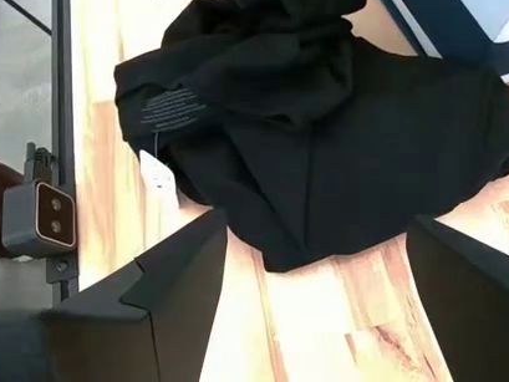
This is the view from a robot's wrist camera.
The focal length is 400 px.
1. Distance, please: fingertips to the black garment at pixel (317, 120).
197mm.
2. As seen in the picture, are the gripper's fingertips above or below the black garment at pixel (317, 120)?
Below.
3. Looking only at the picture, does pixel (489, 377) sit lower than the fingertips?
Yes.
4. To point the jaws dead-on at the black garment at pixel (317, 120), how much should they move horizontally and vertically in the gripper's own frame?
Right: 16mm; down: 22mm.
